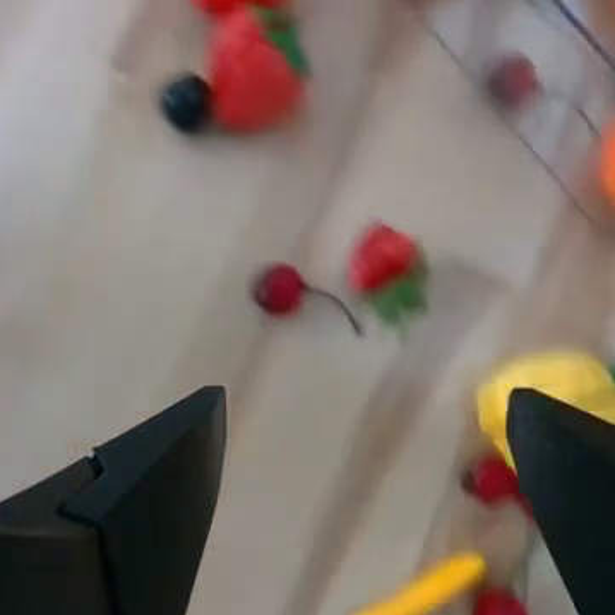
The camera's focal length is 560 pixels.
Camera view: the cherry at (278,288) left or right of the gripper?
Left
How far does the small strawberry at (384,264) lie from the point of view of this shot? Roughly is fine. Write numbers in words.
Two hundred twenty-two millimetres
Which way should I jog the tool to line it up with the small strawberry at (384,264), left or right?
Right
